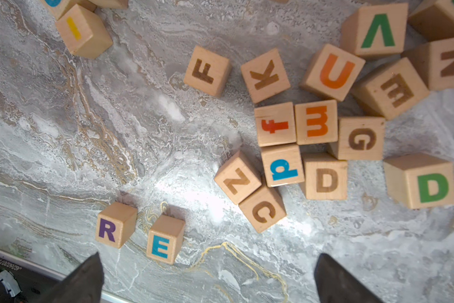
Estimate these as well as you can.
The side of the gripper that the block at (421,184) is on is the right.
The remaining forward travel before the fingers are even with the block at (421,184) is 7 cm.
